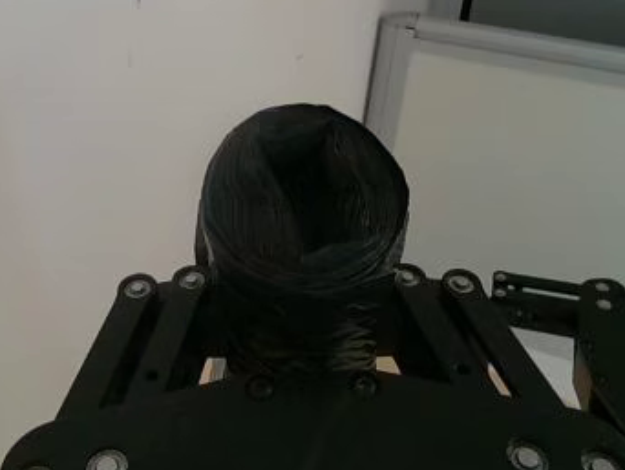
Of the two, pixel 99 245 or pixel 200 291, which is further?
pixel 99 245

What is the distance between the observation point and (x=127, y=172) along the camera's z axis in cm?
33.2

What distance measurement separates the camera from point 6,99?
23.4 cm

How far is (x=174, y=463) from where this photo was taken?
111 millimetres

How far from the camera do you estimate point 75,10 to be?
0.254 m

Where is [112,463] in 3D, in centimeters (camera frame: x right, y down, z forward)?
(-3.0, 3.4, 11.1)

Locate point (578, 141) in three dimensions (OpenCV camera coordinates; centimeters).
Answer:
(28.4, -10.1, 77.8)

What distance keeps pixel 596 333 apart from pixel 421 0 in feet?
2.695

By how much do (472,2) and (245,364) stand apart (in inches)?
44.07

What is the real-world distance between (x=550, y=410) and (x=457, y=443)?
0.017m

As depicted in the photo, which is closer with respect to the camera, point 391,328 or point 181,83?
point 391,328

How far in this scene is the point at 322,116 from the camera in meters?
0.157

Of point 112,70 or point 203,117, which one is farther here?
point 203,117

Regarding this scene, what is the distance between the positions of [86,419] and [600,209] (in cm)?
77.4

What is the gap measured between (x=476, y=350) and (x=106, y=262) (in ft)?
0.760

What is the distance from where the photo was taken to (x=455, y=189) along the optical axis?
0.826 metres

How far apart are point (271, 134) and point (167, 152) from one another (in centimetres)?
22.2

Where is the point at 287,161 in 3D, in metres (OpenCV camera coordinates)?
(-0.005, -0.016, 0.155)

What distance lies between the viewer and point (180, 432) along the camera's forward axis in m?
0.115

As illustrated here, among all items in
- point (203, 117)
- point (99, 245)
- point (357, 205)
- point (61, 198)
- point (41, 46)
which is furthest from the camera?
point (203, 117)

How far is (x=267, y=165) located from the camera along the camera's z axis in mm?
152

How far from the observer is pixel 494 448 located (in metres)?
0.111

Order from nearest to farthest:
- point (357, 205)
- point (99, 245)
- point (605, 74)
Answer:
point (357, 205)
point (99, 245)
point (605, 74)
